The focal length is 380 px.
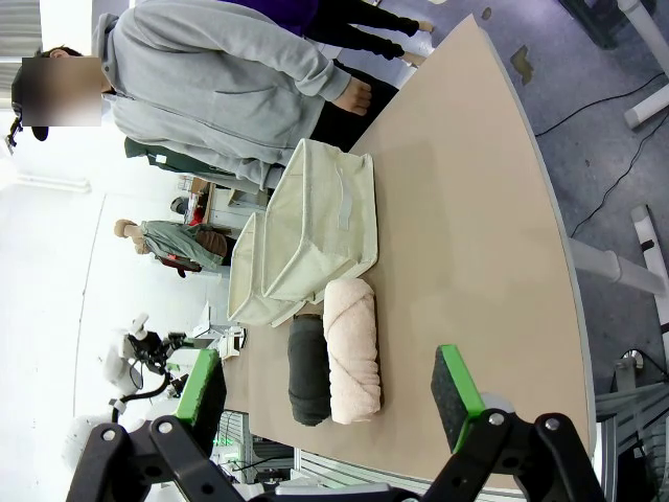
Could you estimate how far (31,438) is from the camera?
10.013 ft

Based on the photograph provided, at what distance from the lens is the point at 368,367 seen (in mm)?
524

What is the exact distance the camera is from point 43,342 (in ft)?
11.989

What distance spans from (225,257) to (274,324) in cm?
183.0

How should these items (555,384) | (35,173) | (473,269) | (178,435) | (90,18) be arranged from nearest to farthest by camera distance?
(178,435) → (555,384) → (473,269) → (90,18) → (35,173)

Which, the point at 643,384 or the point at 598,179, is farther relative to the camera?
the point at 598,179

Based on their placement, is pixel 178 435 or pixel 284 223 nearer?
pixel 178 435

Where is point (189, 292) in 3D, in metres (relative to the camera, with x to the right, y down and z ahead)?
(-2.020, 0.471, 4.976)

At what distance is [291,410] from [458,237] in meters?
0.632

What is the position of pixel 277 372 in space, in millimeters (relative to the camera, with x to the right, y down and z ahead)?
(-158, 312, 995)

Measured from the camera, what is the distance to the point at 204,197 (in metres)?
4.421

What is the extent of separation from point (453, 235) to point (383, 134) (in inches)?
11.25

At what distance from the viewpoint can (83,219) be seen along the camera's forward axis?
15.397 ft

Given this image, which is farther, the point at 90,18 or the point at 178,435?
the point at 90,18

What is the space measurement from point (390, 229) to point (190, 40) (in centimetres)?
53.7

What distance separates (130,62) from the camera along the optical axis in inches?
25.61

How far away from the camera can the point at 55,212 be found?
14.715 feet

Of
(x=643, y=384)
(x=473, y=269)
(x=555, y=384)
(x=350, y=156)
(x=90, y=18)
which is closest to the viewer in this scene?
(x=555, y=384)

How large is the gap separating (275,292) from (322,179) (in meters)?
0.254

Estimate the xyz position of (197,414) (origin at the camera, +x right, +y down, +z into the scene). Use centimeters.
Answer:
(-4.0, 4.5, 9.8)

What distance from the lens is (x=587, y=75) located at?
3.525ft

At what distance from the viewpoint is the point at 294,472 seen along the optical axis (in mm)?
1145

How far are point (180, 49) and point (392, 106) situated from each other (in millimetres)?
444
